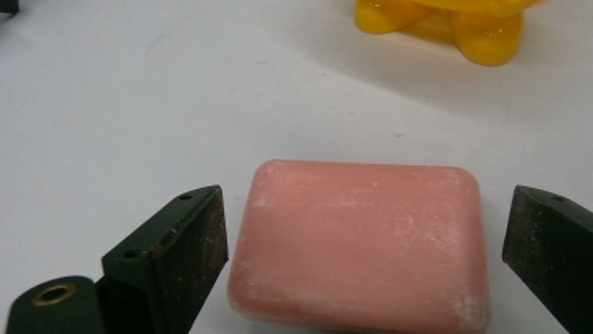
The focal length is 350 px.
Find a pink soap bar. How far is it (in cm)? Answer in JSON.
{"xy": [358, 256], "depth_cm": 10.2}
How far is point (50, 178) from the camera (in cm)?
16.1
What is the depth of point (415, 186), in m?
0.111
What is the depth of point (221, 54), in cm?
19.2
